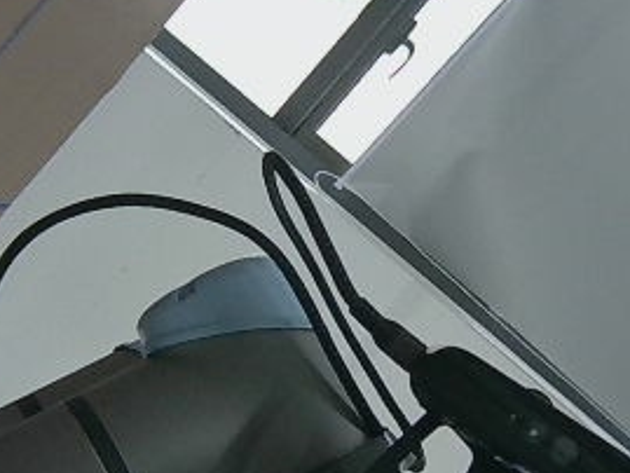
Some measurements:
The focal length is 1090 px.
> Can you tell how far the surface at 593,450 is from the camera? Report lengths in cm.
36.3 cm.
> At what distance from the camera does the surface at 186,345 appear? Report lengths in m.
0.489 m.
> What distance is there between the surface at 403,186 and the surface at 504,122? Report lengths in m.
0.297 m.
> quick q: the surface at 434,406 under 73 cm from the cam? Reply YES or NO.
YES.
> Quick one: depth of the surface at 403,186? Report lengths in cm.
274.7 cm.
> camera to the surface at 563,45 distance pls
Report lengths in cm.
273.2 cm.
